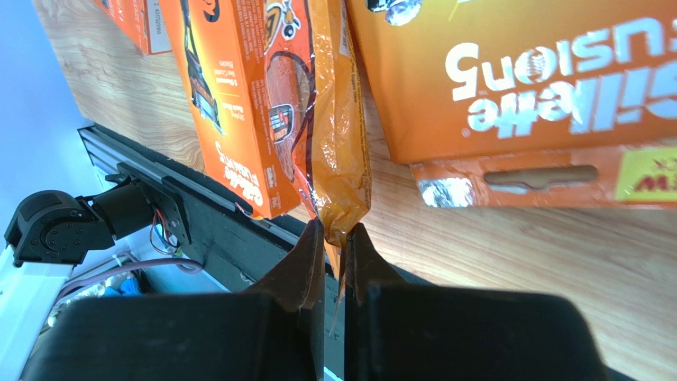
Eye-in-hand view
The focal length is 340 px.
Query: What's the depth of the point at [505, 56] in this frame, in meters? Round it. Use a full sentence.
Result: Seen from the camera, the point at [505, 56] lies at a depth of 0.10 m.
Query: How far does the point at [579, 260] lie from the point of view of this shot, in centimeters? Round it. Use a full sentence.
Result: In camera coordinates, the point at [579, 260] has a depth of 13 cm.
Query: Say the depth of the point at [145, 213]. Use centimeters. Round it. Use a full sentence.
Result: In this image, the depth of the point at [145, 213] is roughly 45 cm.
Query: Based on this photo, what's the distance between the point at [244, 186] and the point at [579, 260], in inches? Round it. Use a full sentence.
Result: The vector from the point at [244, 186] to the point at [579, 260] has a length of 7 in.
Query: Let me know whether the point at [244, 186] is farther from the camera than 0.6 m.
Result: No.
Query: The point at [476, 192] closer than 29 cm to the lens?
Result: Yes.
